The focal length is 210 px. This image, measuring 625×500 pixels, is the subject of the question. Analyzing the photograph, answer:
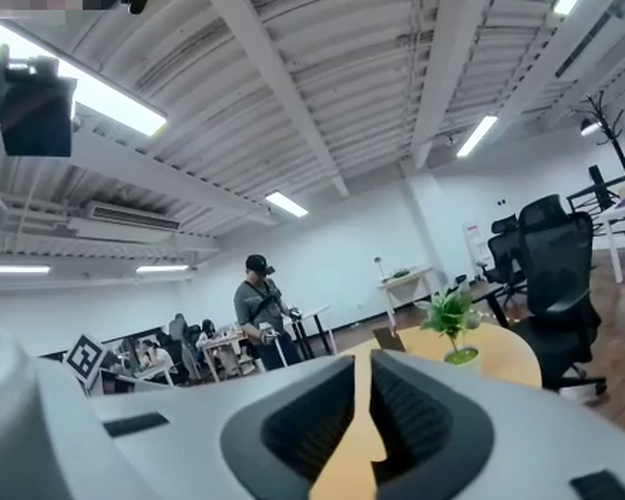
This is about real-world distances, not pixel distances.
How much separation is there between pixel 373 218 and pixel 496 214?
2688mm

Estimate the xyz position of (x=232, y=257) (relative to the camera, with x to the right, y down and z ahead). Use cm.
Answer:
(-192.5, 17.3, 521.3)

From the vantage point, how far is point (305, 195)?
471.1cm

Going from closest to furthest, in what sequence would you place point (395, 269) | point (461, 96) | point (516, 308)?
point (516, 308), point (461, 96), point (395, 269)

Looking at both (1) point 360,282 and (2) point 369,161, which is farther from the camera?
(1) point 360,282

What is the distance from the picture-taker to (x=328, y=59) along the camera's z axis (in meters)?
1.605

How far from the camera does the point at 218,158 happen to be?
8.649 feet

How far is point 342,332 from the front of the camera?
4.230m

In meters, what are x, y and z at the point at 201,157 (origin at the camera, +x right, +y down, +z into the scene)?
(-1.404, -1.111, 2.487)

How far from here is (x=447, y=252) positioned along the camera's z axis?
3639 millimetres

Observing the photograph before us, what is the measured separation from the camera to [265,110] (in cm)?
207.4

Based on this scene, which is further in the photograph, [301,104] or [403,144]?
[403,144]

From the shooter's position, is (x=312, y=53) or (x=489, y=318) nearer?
(x=312, y=53)

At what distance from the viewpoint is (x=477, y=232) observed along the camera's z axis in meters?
3.384

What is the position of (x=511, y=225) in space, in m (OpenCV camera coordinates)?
(2.153, -0.263, 1.708)

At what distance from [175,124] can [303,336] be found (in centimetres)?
322.2

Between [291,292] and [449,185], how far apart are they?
412.5 centimetres

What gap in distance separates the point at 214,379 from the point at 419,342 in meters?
4.626

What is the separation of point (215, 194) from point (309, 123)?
183.7cm

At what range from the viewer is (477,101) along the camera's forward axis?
2.406 meters

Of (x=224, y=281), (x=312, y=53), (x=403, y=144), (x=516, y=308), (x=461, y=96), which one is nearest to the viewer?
(x=312, y=53)

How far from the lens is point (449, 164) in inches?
148.27

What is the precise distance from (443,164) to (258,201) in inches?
154.77
